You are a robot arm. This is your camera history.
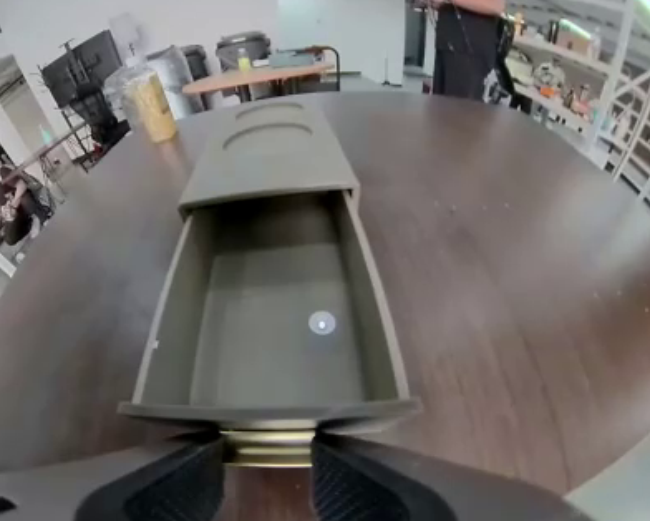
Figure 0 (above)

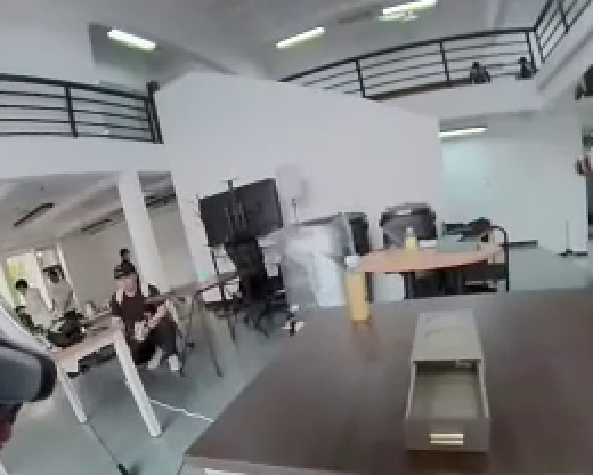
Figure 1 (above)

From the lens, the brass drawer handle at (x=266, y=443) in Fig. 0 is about 83 millimetres away.
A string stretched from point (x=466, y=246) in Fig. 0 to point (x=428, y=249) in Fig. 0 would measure 34 millimetres.
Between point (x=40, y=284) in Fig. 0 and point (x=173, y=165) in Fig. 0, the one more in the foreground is point (x=40, y=284) in Fig. 0.
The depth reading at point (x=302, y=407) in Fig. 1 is 556 millimetres.
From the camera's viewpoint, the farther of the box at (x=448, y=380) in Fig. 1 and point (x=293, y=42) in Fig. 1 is point (x=293, y=42) in Fig. 1.
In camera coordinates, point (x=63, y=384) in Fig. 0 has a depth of 120 millimetres.
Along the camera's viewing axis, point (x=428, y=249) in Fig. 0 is 198 millimetres out.
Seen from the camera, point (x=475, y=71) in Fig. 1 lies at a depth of 5577 millimetres.
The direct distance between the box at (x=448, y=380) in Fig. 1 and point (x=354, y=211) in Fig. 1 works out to 4209 millimetres.
